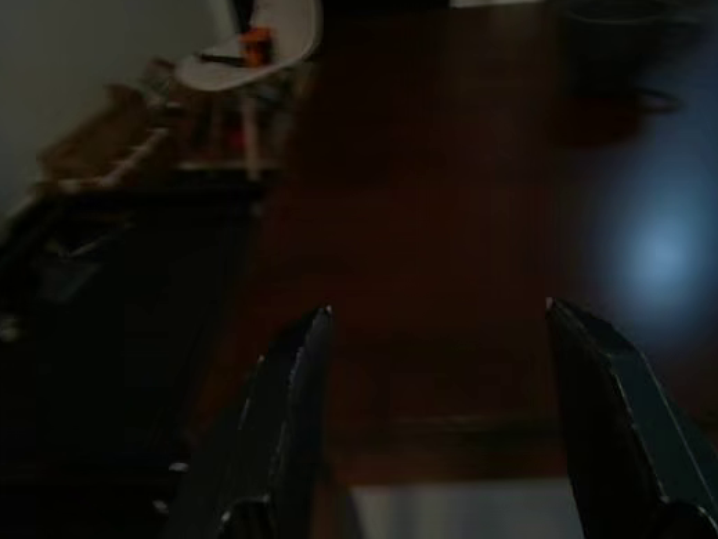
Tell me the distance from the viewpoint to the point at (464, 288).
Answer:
About 27.8 cm.
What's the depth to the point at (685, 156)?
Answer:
About 36.3 cm.
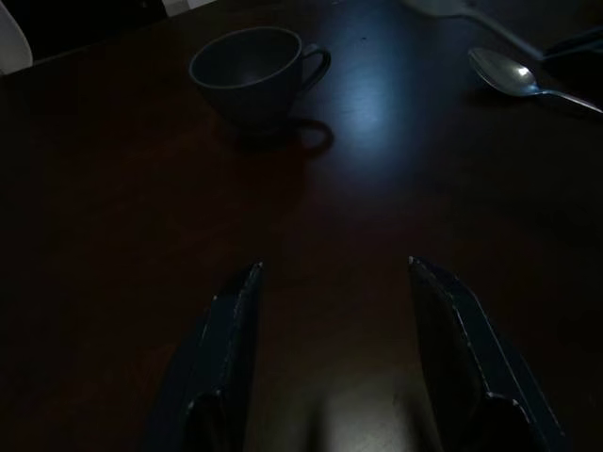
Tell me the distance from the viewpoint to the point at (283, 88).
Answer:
About 30.0 cm.
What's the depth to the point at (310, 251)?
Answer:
About 25.3 cm.
